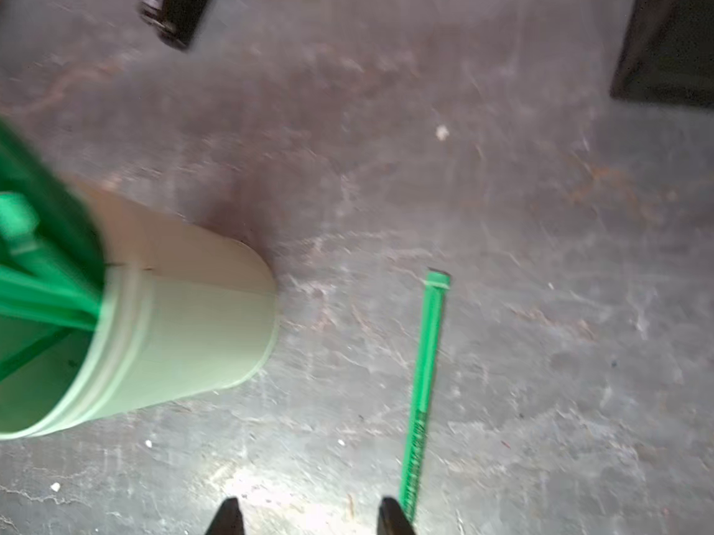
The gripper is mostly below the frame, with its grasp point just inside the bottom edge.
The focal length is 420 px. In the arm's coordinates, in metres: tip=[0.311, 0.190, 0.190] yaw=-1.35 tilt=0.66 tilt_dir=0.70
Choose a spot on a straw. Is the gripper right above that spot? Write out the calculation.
Straw: pixel (424, 388)
Spot straight below the gripper: (412, 407)
Error right in the picture ≈ 0.007 m
Error up in the picture ≈ 0.012 m
Picture right, in the arm's axes = (cos(yaw), sin(yaw)) = (cos(-1.35), sin(-1.35)) = (0.219, -0.976)
Picture up, in the arm's axes = (-sin(yaw), cos(yaw)) = (0.976, 0.219)
Move = error right × picture right + error up × picture up = 0.007 × (0.219, -0.976) + 0.012 × (0.976, 0.219) = (0.013, -0.004) m
Goal = tip + move = (0.311, 0.190) + (0.013, -0.004) = (0.324, 0.186) m
Distance to move = √(0.013² + (-0.004)²) = 0.014 m
Lined up (within 0.02 m)? 0.014 < 0.02, so yes
